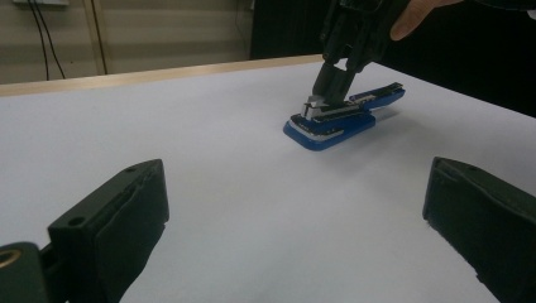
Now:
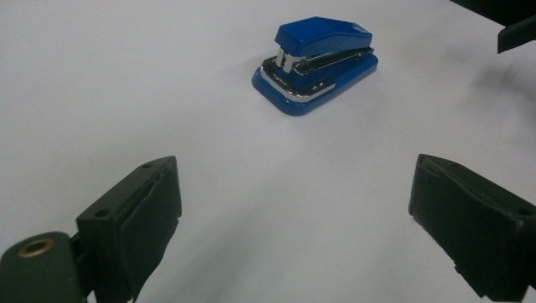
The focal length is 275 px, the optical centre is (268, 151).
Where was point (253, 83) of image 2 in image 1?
[284, 131]
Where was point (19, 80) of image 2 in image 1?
[129, 127]
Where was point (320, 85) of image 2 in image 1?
[332, 130]
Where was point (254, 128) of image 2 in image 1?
[287, 157]
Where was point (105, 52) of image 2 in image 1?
[181, 112]
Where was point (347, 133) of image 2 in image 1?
[355, 162]
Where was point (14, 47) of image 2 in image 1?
[125, 109]
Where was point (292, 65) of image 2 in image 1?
[312, 114]
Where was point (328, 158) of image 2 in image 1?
[342, 176]
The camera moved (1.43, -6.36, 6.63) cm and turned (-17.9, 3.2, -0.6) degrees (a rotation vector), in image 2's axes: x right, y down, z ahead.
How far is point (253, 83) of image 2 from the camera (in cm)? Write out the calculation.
Match in image 1: (284, 131)
Lens distortion: small
With the camera's turn undone = (284, 131) rotated by (17.9, -3.2, 0.6) degrees = (270, 40)
Shift in y = 40 − 83 = -43 px
Pixels from centre = 40 − 151 = -111 px
Depth = (focal length × move down − pixels from centre × move ahead) / shift = (275 × (-6.36) − (-111) × 6.63) / (-43) = (-1749 − (-735.93)) / (-43) = -1013.07 / (-43) = 23.6 cm
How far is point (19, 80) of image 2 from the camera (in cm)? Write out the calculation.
Match in image 1: (129, 127)
Lens distortion: small
With the camera's turn undone = (129, 127) rotated by (17.9, -3.2, 0.6) degrees = (97, 31)
Shift in x = 97 − 19 = 78 px
Pixels from centre = 97 − 268 = -171 px
Depth = (focal length × move right − pixels from centre × move ahead) / shift = (275 × 1.43 − (-171) × 6.63) / 78 = (393.25 − (-1133.73)) / 78 = 1526.98 / 78 = 19.6 cm
